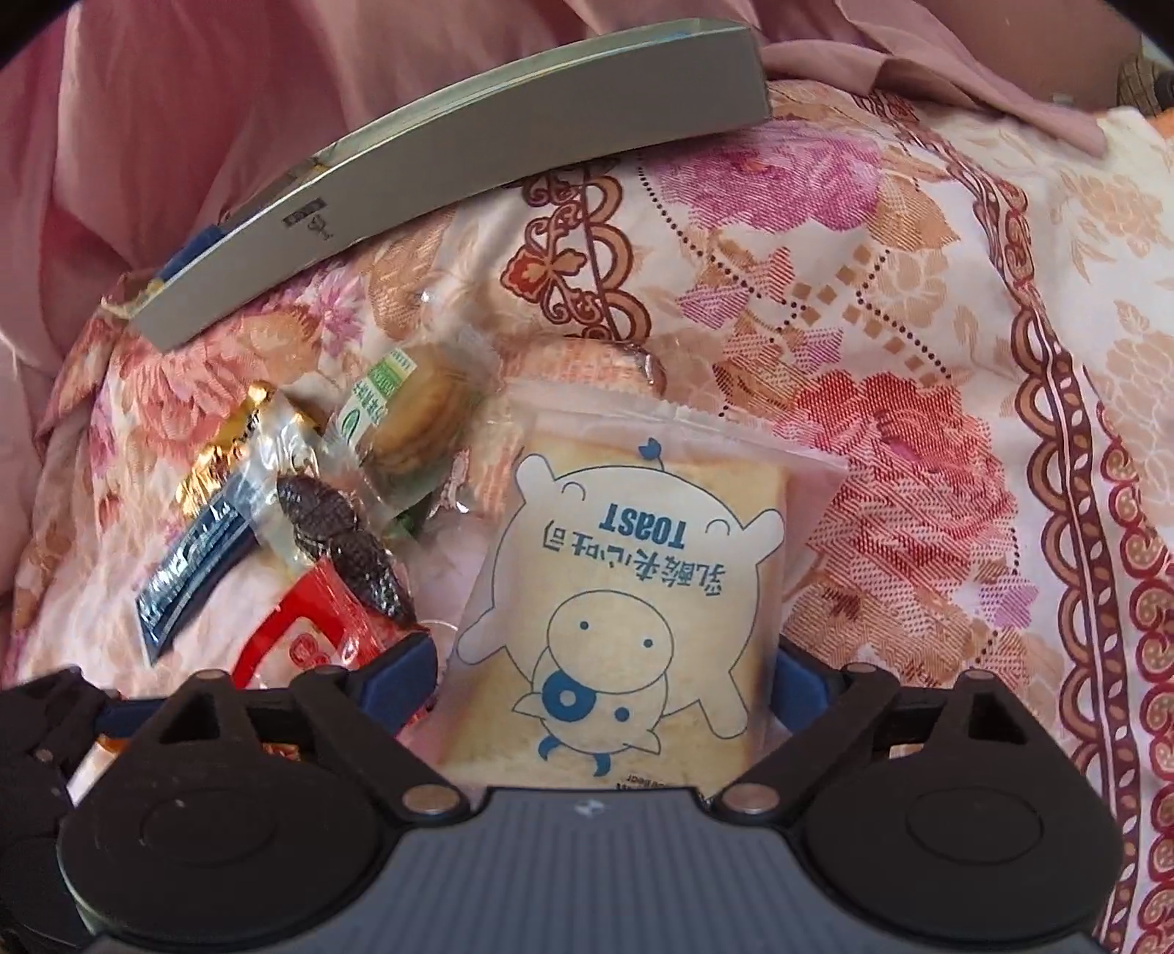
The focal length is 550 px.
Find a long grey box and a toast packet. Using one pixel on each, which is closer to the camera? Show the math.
Long grey box: pixel (456, 183), depth ≈ 17.1 cm
Toast packet: pixel (630, 587), depth ≈ 12.0 cm
Comparison: 12.0 < 17.1
Closer: toast packet
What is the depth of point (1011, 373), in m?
0.14
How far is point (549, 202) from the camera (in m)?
0.18
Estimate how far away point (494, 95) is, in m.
0.14
